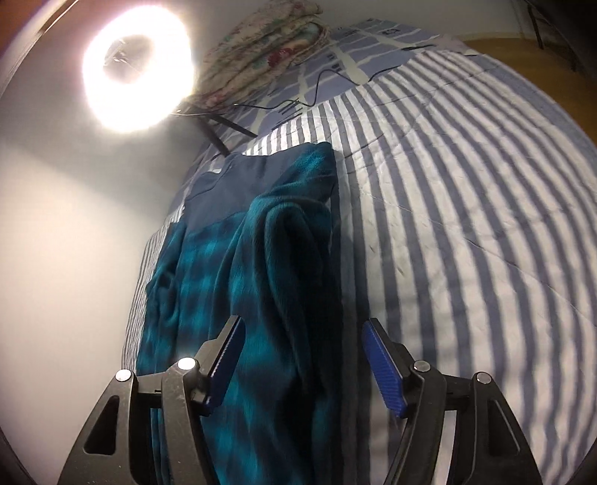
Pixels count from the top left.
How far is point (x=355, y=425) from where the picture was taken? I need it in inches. 4.6 in
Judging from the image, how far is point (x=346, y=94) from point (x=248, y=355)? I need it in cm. 42.9 cm
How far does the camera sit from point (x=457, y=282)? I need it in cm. 12.5 cm
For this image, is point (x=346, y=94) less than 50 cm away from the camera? yes
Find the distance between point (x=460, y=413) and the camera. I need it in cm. 5.5 cm
